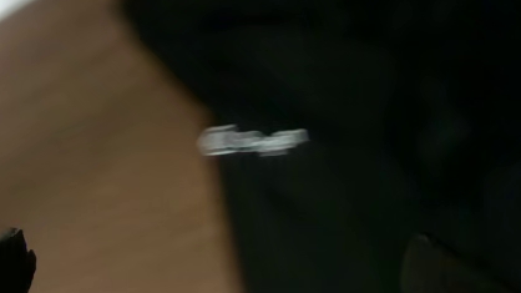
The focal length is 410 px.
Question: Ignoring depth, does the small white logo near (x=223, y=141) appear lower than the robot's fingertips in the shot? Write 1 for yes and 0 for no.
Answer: 0.

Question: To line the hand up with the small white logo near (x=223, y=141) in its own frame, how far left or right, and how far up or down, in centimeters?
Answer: Move 0.5 cm to the right and 8.4 cm down.

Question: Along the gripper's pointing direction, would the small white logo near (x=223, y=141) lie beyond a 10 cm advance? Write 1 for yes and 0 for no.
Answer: 1

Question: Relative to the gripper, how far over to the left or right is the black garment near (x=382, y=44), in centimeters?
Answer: It's 11.6 cm to the right.

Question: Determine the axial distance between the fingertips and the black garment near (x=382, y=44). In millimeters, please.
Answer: Around 207 mm forward.

